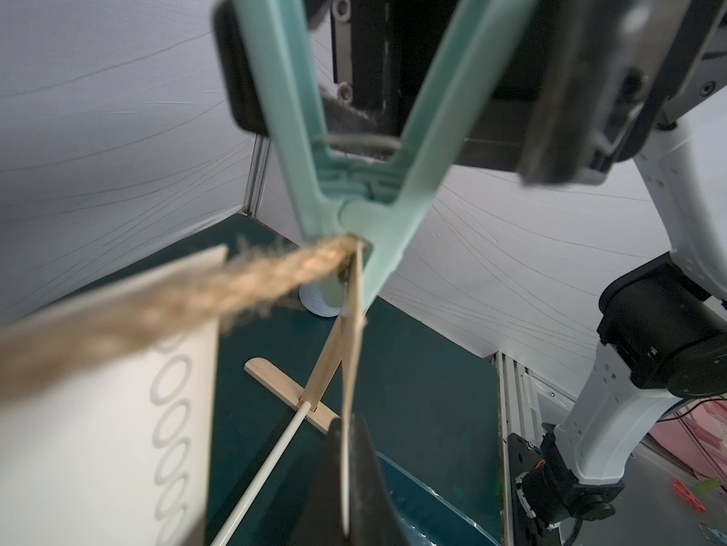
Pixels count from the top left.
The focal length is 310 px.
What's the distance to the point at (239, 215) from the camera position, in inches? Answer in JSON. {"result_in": 29.5}
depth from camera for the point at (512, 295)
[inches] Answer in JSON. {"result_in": 27.4}
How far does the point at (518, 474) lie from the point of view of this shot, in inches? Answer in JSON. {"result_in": 20.8}
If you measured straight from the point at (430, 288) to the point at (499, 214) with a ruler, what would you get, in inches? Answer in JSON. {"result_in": 8.6}
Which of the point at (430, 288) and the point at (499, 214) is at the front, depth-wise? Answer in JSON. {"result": "point at (499, 214)"}
